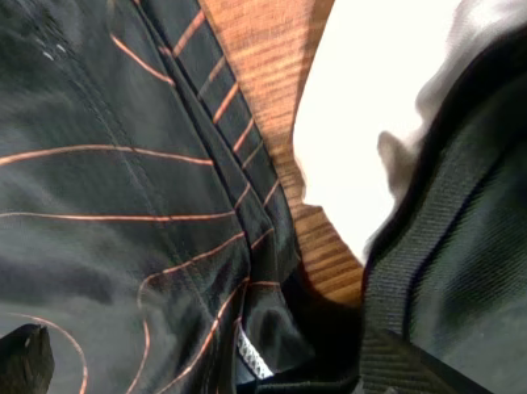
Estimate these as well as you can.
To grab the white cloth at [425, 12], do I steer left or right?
Right
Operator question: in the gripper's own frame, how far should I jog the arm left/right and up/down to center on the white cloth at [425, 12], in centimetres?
Right by 4.5 cm, up by 6.8 cm
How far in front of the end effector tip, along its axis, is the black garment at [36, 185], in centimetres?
2.5 cm
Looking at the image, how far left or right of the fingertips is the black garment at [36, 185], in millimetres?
Left by 42 mm
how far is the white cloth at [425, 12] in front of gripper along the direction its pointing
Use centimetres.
2.4 cm
